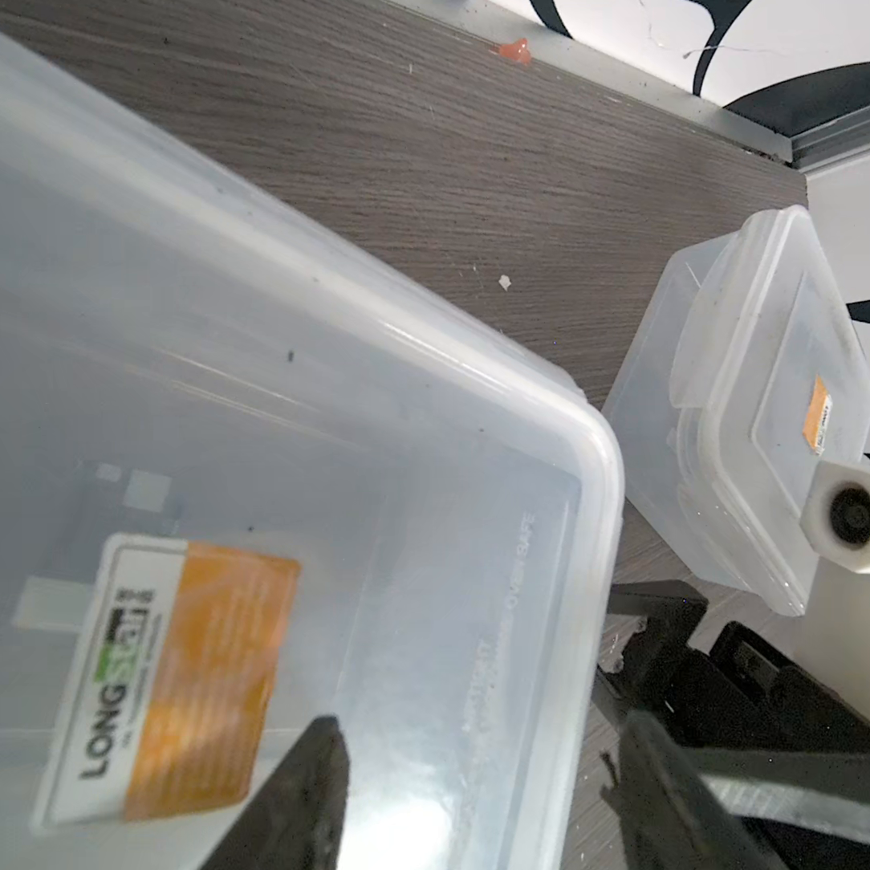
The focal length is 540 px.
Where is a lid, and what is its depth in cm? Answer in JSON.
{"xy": [771, 391], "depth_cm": 28.4}
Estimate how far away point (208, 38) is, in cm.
19.2
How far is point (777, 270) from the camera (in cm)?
29.1
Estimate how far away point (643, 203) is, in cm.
35.5
